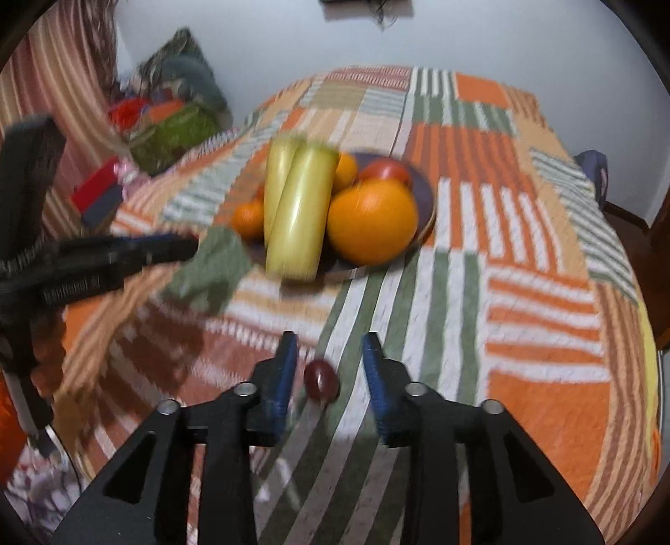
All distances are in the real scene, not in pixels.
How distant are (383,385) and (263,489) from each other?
0.09 metres

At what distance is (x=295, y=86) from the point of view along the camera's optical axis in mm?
464

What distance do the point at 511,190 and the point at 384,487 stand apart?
0.957 feet

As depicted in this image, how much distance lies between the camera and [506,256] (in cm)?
16.9

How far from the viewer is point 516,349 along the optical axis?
129 mm

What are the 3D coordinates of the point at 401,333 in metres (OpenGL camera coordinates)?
(0.045, -0.033, -0.152)

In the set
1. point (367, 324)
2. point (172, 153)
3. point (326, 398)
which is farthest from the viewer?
point (172, 153)

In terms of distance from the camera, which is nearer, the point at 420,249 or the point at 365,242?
the point at 365,242

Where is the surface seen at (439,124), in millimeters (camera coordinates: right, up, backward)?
(182, 249, -338)

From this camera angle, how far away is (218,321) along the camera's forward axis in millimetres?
188

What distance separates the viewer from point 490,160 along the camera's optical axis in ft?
0.89

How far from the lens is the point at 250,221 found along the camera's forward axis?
0.21m

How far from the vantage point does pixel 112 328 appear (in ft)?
0.66

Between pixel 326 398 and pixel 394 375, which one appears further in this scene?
pixel 326 398

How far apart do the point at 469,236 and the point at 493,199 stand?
7.0 cm

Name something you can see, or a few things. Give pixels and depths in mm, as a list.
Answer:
- dark plate (423, 197): 216 mm

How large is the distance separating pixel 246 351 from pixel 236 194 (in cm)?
20.6

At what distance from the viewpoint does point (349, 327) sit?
16.5 cm
